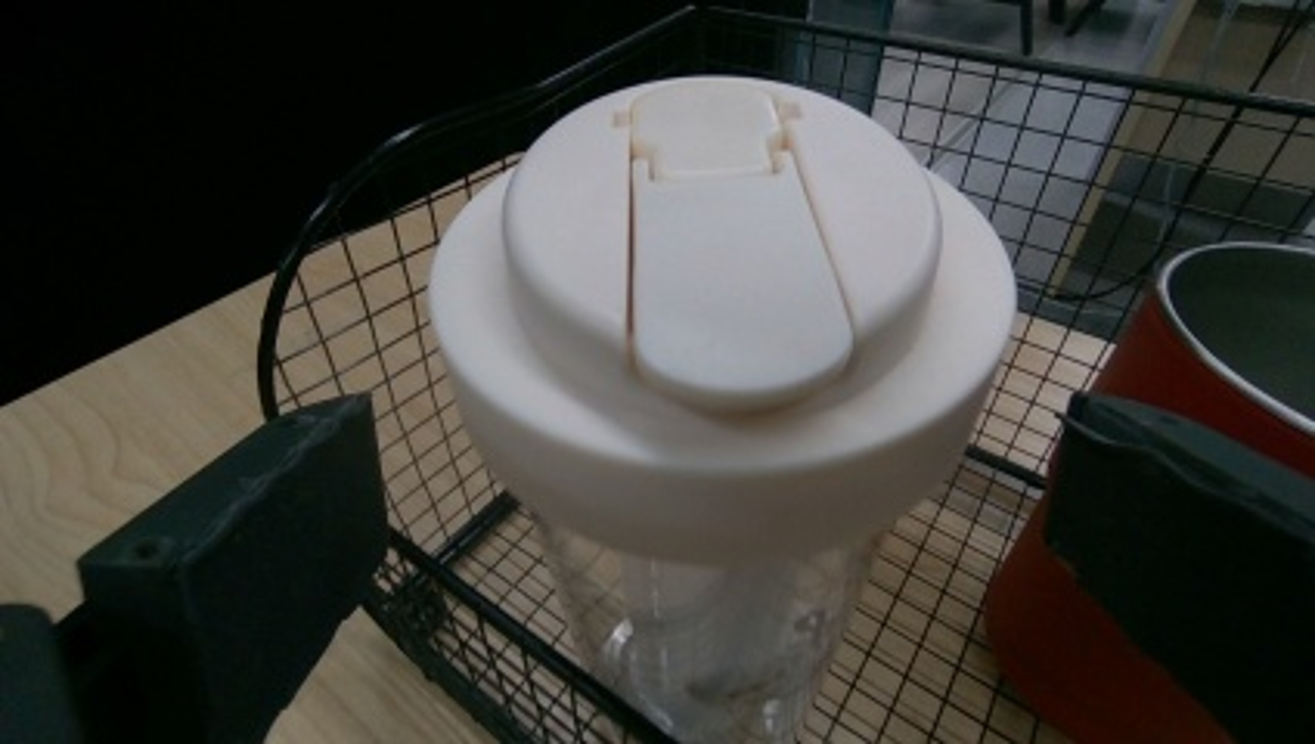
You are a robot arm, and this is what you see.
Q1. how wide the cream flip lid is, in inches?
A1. 2.9 inches

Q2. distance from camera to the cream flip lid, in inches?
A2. 3.1 inches

